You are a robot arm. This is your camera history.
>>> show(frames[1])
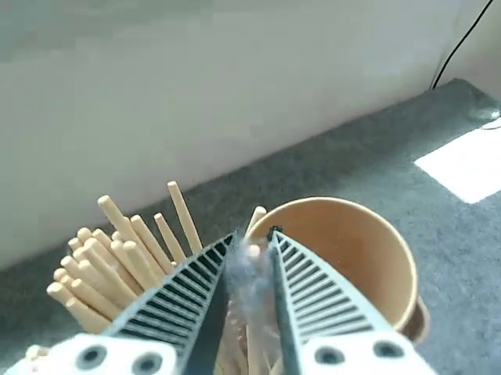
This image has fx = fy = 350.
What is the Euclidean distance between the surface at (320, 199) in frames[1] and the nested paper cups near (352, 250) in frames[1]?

3.1 cm

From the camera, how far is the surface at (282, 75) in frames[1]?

40.7 cm

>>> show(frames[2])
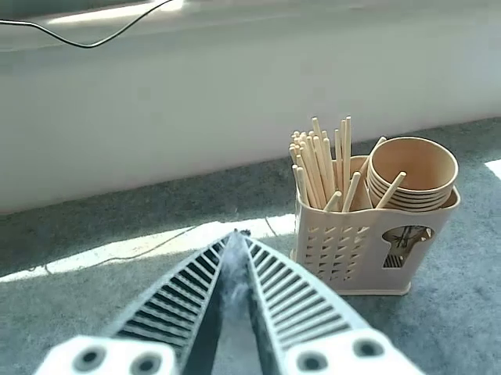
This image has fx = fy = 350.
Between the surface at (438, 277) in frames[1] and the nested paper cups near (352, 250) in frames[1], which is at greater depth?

The surface at (438, 277) in frames[1]

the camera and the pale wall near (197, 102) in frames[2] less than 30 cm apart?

No

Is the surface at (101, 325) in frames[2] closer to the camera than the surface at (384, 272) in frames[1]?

No

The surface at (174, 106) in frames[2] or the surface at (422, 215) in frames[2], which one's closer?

The surface at (422, 215) in frames[2]

